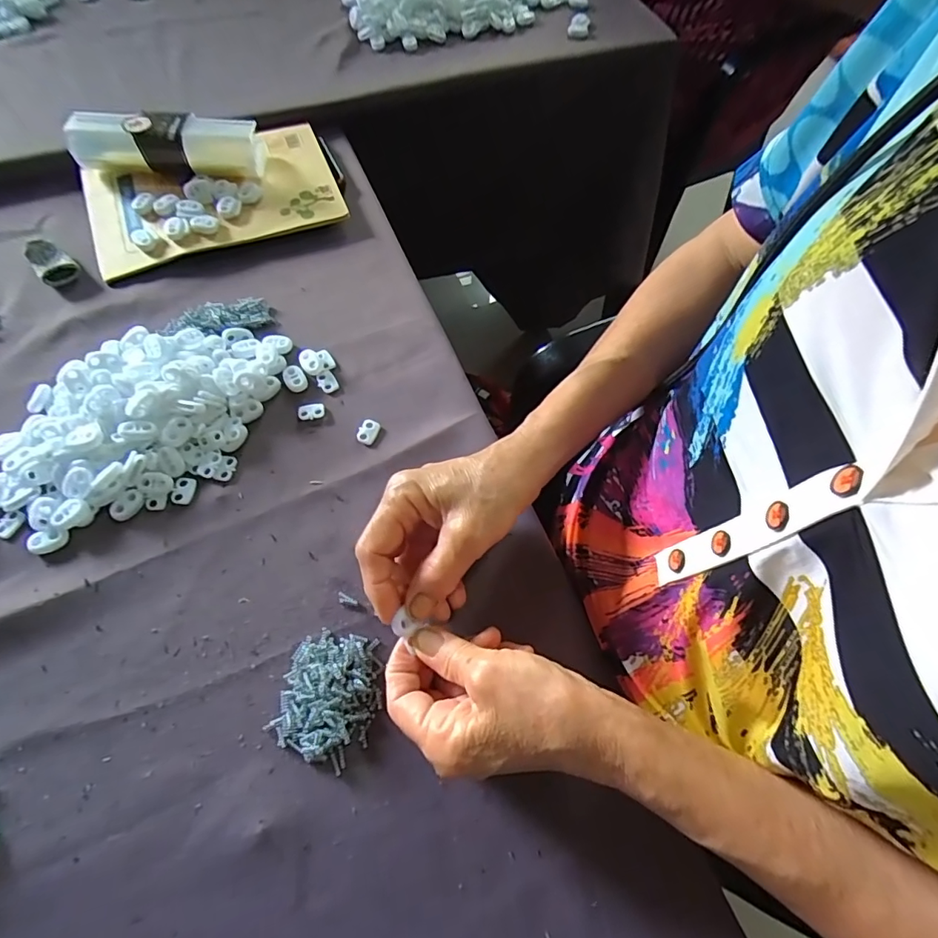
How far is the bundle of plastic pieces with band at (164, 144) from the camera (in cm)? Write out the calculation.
Edge pixels: (65, 138), (267, 151)
Actual size ≈ 17.3 cm
Size in the image = √((267 − 65)² + (151 − 138)²) = 202 px
Focal length ≈ 500 px
Depth = focal length × actual size / size in the image = 500 × 17.3 / 202 = 42.8 cm
